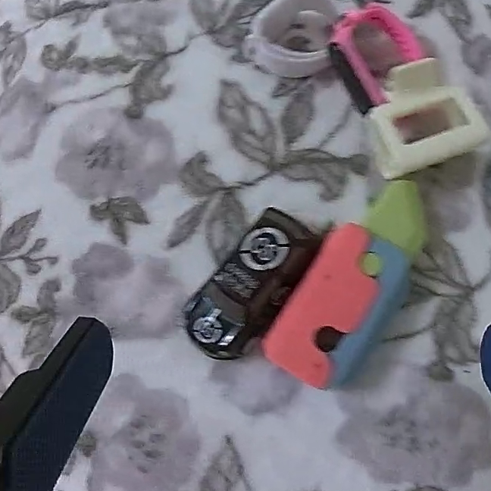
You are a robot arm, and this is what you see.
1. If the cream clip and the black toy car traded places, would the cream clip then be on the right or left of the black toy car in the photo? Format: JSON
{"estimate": "left"}
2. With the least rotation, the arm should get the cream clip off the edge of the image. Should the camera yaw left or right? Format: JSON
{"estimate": "left"}
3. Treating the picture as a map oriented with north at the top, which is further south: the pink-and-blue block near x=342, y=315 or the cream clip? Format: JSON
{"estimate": "the pink-and-blue block"}
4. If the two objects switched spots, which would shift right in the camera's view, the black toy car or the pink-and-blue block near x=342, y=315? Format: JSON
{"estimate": "the black toy car"}
